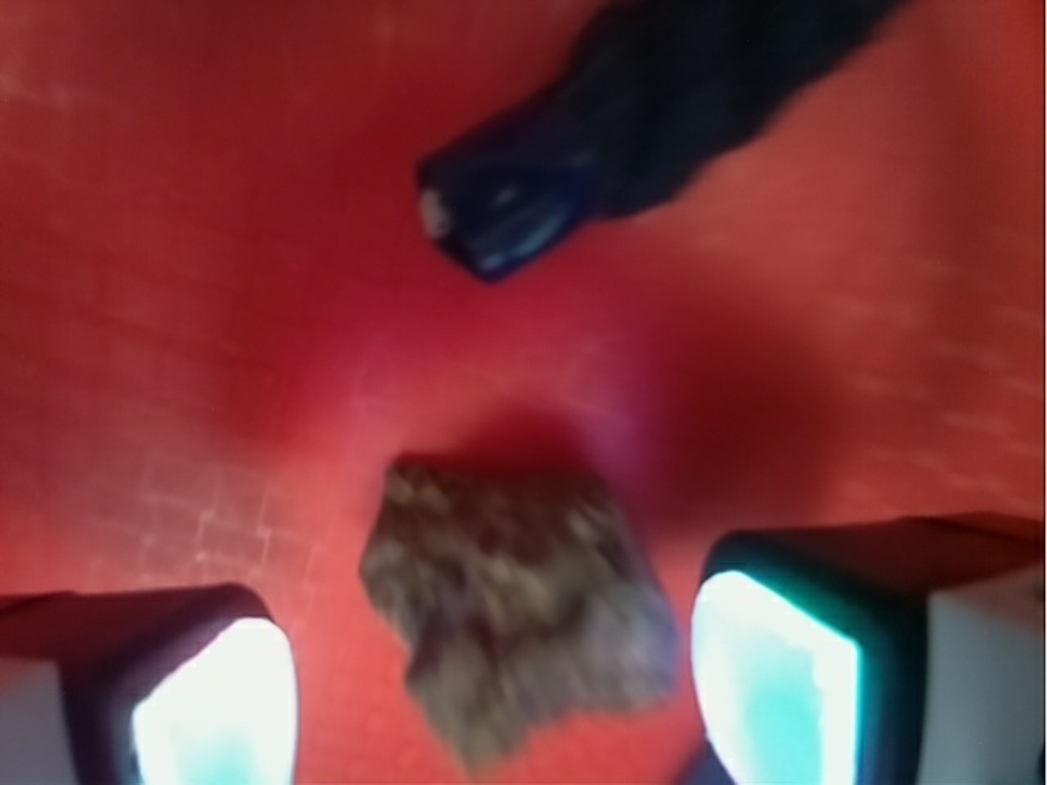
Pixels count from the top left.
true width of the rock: 2.6 cm
